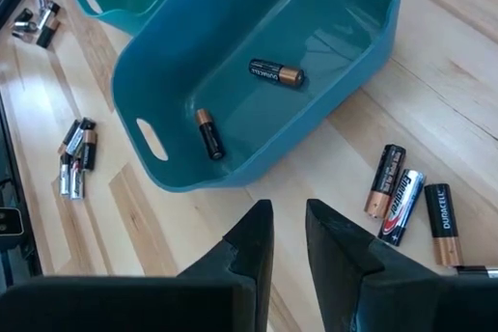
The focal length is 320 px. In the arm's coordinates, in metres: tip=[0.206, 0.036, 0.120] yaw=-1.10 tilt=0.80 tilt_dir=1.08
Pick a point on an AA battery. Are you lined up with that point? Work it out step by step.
AA battery: pixel (266, 69)
Spot straight below the gripper: (366, 231)
Error right in the picture ≈ -0.068 m
Error up in the picture ≈ 0.136 m
Picture right, in the arm's axes = (cos(yaw), sin(yaw)) = (cos(-1.10), sin(-1.10)) = (0.454, -0.891)
Picture up, in the arm's axes = (-sin(yaw), cos(yaw)) = (0.891, 0.454)
Move = error right · picture right + error up · picture up = -0.068 · (0.454, -0.891) + 0.136 · (0.891, 0.454) = (0.090, 0.122) m
New position = tip + move = (0.206, 0.036) + (0.090, 0.122) = (0.296, 0.158) m
Length of the move = √(0.090² + 0.122²) = 0.152 m
Lined up (within 0.02 m)? 0.152 ≥ 0.02, so no
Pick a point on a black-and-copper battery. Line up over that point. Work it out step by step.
Black-and-copper battery: pixel (447, 245)
Spot straight below the gripper: (366, 231)
Error right in the picture ≈ 0.047 m
Error up in the picture ≈ -0.009 m
Picture right, in the arm's axes = (cos(yaw), sin(yaw)) = (cos(-1.10), sin(-1.10)) = (0.454, -0.891)
Picture up, in the arm's axes = (-sin(yaw), cos(yaw)) = (0.891, 0.454)
Move = error right · picture right + error up · picture up = 0.047 · (0.454, -0.891) + (-0.009) · (0.891, 0.454) = (0.013, -0.046) m
New position = tip + move = (0.206, 0.036) + (0.013, -0.046) = (0.219, -0.010) m
Length of the move = √(0.013² + (-0.046)²) = 0.048 m
Lined up to begin with (within 0.02 m)? 0.048 ≥ 0.02, so no
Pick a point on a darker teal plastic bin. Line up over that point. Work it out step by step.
Darker teal plastic bin: pixel (314, 27)
Spot straight below the gripper: (366, 231)
Error right in the picture ≈ -0.027 m
Error up in the picture ≈ 0.170 m
Picture right, in the arm's axes = (cos(yaw), sin(yaw)) = (cos(-1.10), sin(-1.10)) = (0.454, -0.891)
Picture up, in the arm's axes = (-sin(yaw), cos(yaw)) = (0.891, 0.454)
Move = error right · picture right + error up · picture up = -0.027 · (0.454, -0.891) + 0.170 · (0.891, 0.454) = (0.139, 0.101) m
New position = tip + move = (0.206, 0.036) + (0.139, 0.101) = (0.345, 0.137) m
Length of the move = √(0.139² + 0.101²) = 0.172 m
Lined up to begin with (within 0.02 m)? 0.172 ≥ 0.02, so no
